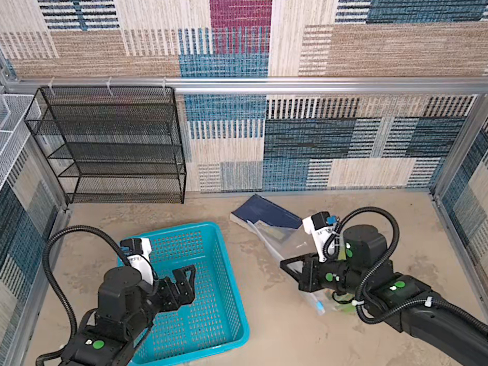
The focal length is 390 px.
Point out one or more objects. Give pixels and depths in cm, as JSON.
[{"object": "black wire shelf rack", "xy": [103, 145], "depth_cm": 112.0}]
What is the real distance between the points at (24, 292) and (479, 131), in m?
1.298
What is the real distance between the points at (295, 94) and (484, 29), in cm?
43.8
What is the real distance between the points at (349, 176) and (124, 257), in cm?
81.5
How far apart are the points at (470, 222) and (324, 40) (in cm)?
65.6
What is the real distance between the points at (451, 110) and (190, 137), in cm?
71.3
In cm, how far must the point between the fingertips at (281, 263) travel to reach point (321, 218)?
13.8
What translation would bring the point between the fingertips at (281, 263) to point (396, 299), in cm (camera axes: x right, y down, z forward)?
14.9, 3.7, -21.7
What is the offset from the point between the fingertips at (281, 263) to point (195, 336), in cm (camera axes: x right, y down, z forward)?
-19.1, 18.4, 12.9
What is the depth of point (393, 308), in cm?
60.0
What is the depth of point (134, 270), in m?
0.620
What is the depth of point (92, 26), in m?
0.856
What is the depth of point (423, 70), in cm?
96.1
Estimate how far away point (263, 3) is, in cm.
82.7
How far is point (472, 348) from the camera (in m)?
0.503
